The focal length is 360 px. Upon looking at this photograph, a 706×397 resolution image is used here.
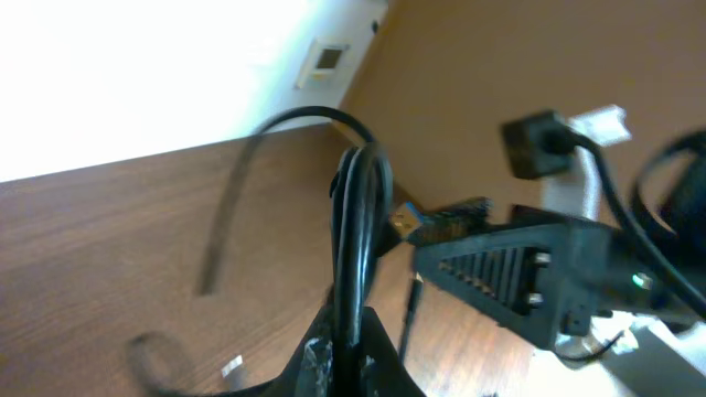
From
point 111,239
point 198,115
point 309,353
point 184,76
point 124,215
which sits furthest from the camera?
point 198,115

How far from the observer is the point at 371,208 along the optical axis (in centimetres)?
9.3

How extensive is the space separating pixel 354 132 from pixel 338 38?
12.99 inches

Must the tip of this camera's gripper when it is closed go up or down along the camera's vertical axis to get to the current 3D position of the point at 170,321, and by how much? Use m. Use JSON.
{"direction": "down", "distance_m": 0.132}

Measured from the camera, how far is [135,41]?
1.661 ft

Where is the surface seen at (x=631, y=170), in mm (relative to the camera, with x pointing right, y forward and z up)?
(556, 710, 58)

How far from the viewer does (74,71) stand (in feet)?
1.556

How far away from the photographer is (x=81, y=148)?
56.2 centimetres

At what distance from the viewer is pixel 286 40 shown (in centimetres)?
72.4

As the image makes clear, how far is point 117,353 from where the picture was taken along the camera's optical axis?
16.84 inches

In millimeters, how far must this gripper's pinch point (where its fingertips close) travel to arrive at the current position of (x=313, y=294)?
549

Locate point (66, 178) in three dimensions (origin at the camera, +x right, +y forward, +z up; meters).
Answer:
(-0.453, 0.559, 0.033)

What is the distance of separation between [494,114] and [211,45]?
0.625 metres

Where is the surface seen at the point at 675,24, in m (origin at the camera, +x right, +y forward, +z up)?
(0.562, 0.620, 0.304)

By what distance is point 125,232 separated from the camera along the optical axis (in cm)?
54.1

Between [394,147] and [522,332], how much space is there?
0.874 m

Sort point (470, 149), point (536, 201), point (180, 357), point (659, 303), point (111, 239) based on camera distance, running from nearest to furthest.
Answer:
point (659, 303), point (180, 357), point (111, 239), point (536, 201), point (470, 149)

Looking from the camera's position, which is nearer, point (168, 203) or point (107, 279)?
point (107, 279)

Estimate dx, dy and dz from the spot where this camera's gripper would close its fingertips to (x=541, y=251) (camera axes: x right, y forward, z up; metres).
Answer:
(0.095, 0.083, 0.007)

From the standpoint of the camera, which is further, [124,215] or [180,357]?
[124,215]

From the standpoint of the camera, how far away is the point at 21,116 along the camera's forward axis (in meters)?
0.468

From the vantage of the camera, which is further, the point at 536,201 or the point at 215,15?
the point at 536,201

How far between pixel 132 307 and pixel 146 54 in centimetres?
36.5

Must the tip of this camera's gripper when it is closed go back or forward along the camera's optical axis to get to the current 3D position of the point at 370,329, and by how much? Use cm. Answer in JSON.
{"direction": "back", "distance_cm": 1.7}

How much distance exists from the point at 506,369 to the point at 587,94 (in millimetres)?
583

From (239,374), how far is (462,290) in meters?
0.402

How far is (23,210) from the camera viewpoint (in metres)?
0.494
